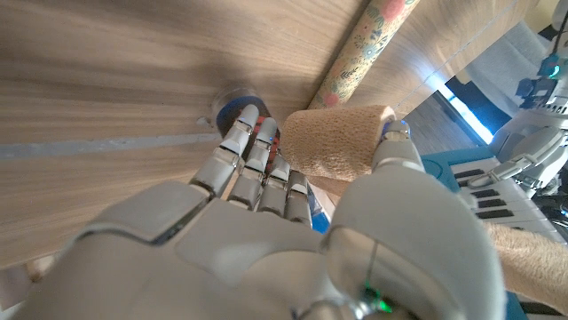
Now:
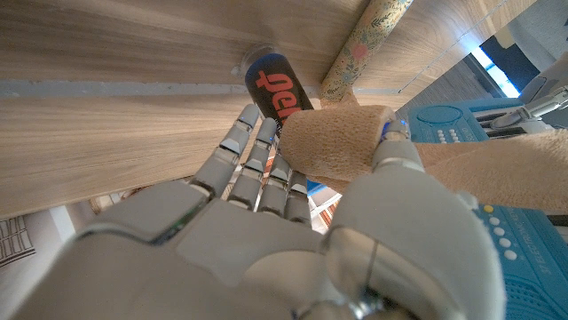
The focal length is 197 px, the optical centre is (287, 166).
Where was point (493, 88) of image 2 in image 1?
[458, 118]
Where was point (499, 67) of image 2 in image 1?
[461, 100]
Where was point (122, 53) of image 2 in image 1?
[58, 114]
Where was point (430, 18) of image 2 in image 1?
[396, 66]
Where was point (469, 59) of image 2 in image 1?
[435, 92]
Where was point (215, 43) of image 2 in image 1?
[175, 97]
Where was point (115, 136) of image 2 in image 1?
[56, 195]
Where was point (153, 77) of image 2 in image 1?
[101, 134]
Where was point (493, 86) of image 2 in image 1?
[457, 117]
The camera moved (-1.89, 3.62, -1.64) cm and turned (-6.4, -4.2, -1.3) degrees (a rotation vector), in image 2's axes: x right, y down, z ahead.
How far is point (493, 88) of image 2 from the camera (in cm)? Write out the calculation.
Same point in image 1: (458, 118)
Lens distortion: small
Corrected for the turn = (458, 118) rotated by (6.4, 4.2, 1.3) degrees = (493, 94)
Shift in y = 94 − 88 = 6 px, too small to triangulate
Depth by eye ≈ 142.5 cm
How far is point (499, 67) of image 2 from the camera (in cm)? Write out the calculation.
Same point in image 1: (461, 100)
Lens distortion: small, but non-square pixels can throw off triangulation
Depth by eye ≈ 139.1 cm
